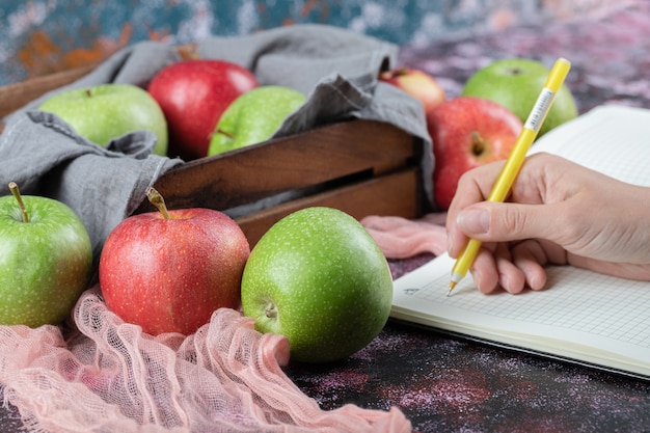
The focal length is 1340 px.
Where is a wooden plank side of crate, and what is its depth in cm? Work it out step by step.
Location: (290, 165)
Edges: (136, 211), (418, 140)
Apparent size = √((418 − 136)² + (211 − 140)²) = 291 px
Physical size ≈ 17.5 cm
Distance from the camera = focal length × physical size ÷ apparent size = 1340 × 17.5 ÷ 291 = 80.6 cm
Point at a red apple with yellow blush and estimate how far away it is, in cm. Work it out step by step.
Location: (467, 140)
Edges: (434, 199), (497, 104)
Apparent size = √((497 − 434)² + (199 − 104)²) = 114 px
Physical size ≈ 7.7 cm
Distance from the camera = focal length × physical size ÷ apparent size = 1340 × 7.7 ÷ 114 = 90.5 cm
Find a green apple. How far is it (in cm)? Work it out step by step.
Location: (318, 283)
Edges: (280, 219), (357, 350)
Apparent size = √((357 − 280)² + (350 − 219)²) = 152 px
Physical size ≈ 7.4 cm
Distance from the camera = focal length × physical size ÷ apparent size = 1340 × 7.4 ÷ 152 = 65.2 cm
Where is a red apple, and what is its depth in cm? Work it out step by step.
Location: (172, 267)
Edges: (100, 286), (249, 247)
Apparent size = √((249 − 100)² + (286 − 247)²) = 154 px
Physical size ≈ 7.8 cm
Distance from the camera = focal length × physical size ÷ apparent size = 1340 × 7.8 ÷ 154 = 67.9 cm
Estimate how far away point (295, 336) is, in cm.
65.0
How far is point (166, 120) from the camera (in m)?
0.879
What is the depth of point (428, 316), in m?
0.699
